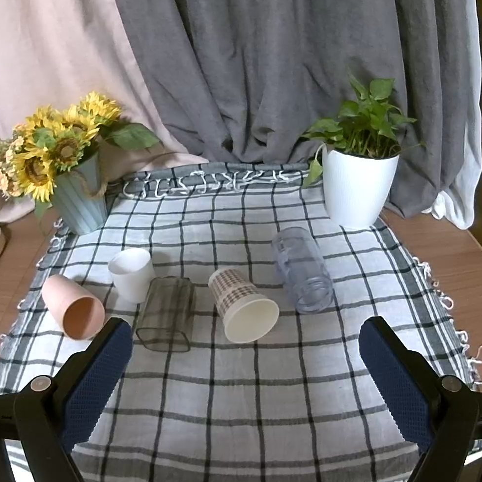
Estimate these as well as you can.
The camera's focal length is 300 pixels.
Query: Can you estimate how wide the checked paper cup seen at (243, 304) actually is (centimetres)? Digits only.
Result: 6.2
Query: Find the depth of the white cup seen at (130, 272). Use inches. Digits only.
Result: 15.5
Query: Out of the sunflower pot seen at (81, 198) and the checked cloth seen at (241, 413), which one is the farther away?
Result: sunflower pot
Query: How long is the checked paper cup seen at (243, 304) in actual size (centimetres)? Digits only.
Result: 10.2
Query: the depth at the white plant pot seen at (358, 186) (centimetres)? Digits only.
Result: 47.6
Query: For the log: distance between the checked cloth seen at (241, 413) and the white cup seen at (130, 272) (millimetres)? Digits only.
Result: 234
